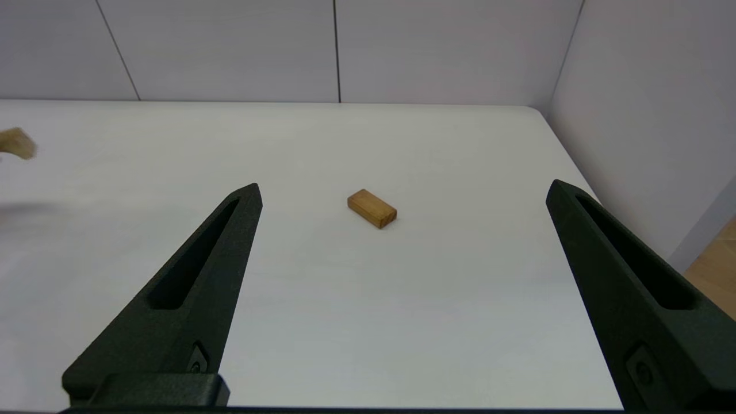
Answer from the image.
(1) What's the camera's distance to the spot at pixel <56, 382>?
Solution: 29.8 centimeters
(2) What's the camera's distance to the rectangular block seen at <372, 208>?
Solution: 44.0 centimeters
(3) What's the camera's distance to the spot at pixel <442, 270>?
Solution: 38.5 centimeters
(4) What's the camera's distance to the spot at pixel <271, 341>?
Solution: 32.4 centimeters
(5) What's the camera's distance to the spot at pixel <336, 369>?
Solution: 30.4 centimeters
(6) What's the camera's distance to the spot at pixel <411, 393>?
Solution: 28.9 centimeters
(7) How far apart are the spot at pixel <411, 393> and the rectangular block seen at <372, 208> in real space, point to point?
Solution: 21.1 centimeters
